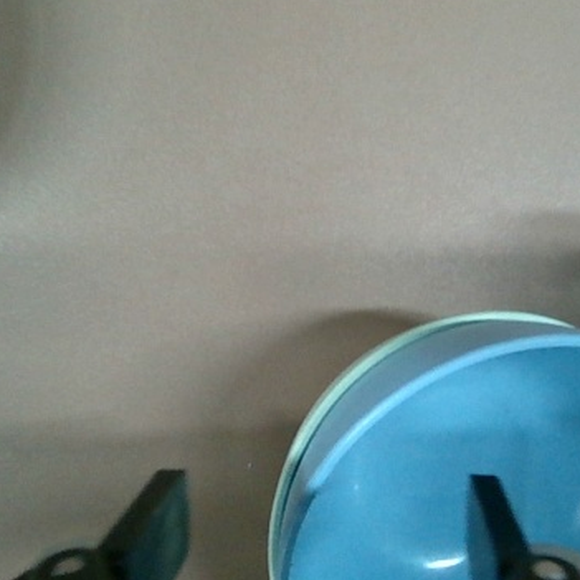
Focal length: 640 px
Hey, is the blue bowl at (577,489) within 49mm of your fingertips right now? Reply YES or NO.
NO
